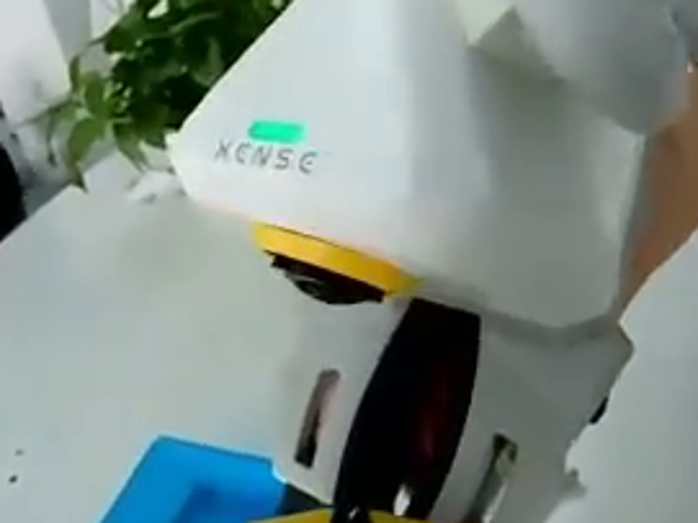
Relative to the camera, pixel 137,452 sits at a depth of 39.5 cm.
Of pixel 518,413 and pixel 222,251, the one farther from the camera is pixel 222,251.
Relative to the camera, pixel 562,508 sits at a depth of 27.7 cm.
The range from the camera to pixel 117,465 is 38.8 cm.
